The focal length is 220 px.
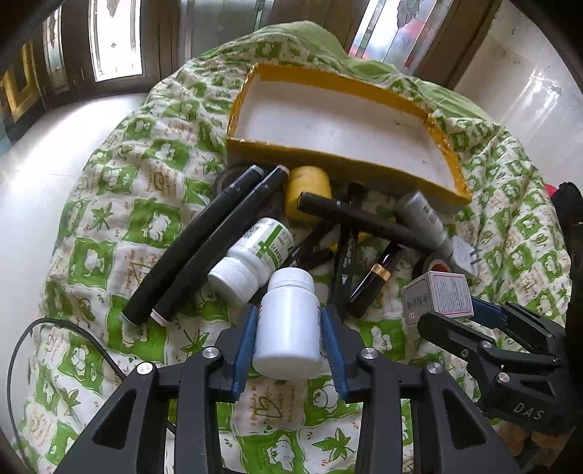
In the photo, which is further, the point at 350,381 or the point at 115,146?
the point at 115,146

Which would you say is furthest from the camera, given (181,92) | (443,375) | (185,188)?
(181,92)

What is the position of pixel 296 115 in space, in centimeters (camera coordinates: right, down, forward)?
(1.0, -17.4, 24.8)

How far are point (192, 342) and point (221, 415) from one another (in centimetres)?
5.1

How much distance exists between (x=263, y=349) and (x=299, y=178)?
5.09 inches

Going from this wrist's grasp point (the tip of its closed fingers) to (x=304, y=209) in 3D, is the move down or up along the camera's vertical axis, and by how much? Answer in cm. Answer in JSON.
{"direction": "up", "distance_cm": 6.4}

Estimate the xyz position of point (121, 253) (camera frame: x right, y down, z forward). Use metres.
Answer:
(-0.117, 0.001, 0.124)

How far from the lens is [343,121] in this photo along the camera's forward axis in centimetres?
26.4

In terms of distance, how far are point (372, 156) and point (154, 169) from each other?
24.0 cm

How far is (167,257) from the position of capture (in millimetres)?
124

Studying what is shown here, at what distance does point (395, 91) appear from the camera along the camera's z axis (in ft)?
1.064

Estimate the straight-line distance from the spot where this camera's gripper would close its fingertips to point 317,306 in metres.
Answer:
0.020

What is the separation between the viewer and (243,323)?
0.100 meters

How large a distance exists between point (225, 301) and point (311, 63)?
1.304ft

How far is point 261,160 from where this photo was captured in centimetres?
17.9

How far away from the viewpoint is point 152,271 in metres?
0.119

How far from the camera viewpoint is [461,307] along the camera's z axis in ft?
0.388

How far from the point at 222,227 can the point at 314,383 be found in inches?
4.74

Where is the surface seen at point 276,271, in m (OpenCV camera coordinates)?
(-0.007, 0.012, 0.136)

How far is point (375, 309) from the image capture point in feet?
0.546

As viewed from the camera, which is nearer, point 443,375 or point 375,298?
point 443,375

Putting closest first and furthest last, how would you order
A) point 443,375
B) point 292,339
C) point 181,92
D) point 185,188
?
point 443,375 < point 292,339 < point 185,188 < point 181,92

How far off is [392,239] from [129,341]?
21.0cm

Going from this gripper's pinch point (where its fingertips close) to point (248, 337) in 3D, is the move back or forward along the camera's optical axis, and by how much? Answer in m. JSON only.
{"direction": "back", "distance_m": 0.037}

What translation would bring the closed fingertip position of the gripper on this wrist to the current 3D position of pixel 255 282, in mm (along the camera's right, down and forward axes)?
(-20, -16, 2)

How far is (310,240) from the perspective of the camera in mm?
178

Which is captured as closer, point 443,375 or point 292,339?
point 443,375
